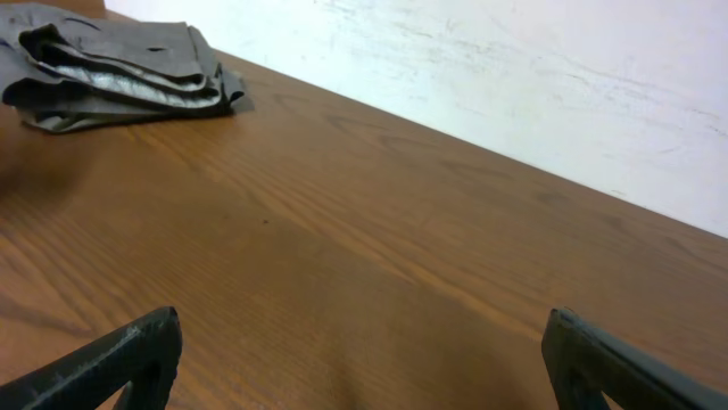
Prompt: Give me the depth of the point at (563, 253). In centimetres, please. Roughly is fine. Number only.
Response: 41

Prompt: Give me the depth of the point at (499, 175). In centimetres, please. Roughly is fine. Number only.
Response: 53

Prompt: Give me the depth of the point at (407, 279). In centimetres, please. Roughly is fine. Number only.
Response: 34

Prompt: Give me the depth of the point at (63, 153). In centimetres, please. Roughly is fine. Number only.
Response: 40

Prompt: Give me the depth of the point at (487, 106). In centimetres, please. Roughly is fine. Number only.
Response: 57

